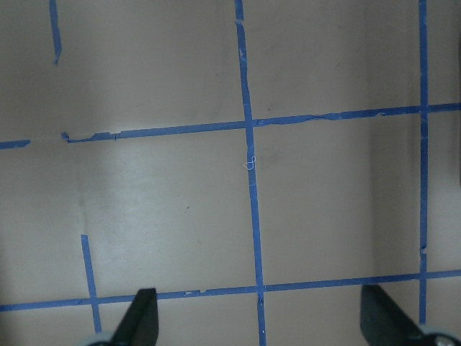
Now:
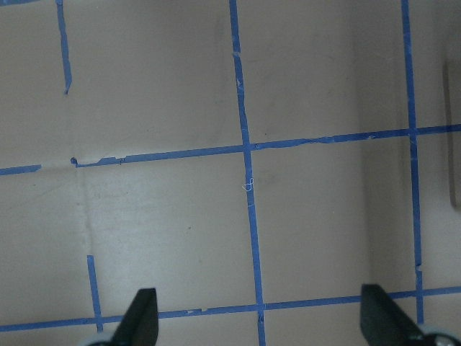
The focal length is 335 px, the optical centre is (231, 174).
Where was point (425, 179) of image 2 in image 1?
[434, 159]
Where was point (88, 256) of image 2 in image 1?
[83, 236]
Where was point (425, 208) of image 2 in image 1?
[433, 189]
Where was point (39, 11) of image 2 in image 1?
out of view
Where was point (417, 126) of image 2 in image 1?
[429, 103]
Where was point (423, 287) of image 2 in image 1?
[427, 270]
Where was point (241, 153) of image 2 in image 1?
[243, 130]
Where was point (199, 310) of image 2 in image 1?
[198, 291]
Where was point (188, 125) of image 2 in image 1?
[187, 99]
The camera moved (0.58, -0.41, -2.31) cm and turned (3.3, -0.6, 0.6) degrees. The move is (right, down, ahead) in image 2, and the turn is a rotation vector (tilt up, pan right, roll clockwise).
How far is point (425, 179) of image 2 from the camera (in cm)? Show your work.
In image 1: (434, 159)
Lens distortion: small
Without the rotation = (434, 159) rotated by (-3.3, 0.6, -0.6) degrees = (439, 176)
Parallax in x = 439 − 425 = 14 px
Pixels from centre = 439 − 231 = 208 px
Depth = (focal length × move right − pixels from centre × move ahead) / parallax = (335 × 0.58 − 208 × (-2.31)) / 14 = (194.3 − (-480.48)) / 14 = 674.78 / 14 = 48.2 cm
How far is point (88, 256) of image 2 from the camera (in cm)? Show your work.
In image 1: (83, 236)
Lens distortion: small
Without the rotation = (83, 236) rotated by (-3.3, 0.6, -0.6) degrees = (86, 257)
Parallax in x = 86 − 88 = -2 px, too small to triangulate
Depth by eye ≈ 49.5 cm
